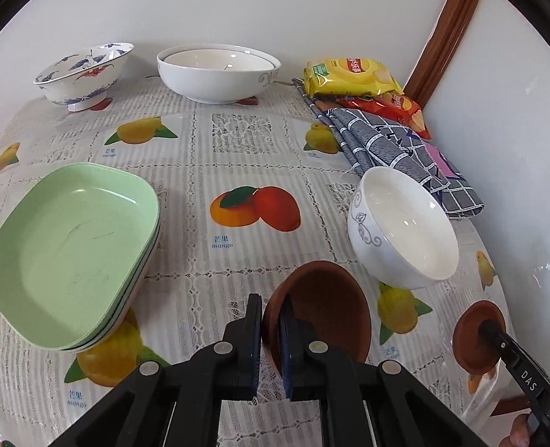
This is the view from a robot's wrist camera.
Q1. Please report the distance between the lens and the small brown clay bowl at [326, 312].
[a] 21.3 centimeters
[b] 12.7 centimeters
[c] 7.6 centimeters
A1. [b]

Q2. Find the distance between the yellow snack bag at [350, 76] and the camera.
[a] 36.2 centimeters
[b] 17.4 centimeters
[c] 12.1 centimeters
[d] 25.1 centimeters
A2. [a]

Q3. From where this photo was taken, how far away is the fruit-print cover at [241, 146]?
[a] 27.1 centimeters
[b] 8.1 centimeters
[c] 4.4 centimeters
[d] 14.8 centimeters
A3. [a]

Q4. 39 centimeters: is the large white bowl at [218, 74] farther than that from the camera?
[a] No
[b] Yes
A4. [a]

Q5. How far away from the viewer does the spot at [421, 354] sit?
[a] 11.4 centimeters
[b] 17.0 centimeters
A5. [b]

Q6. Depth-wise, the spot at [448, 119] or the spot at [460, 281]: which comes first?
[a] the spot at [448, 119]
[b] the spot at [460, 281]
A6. [b]

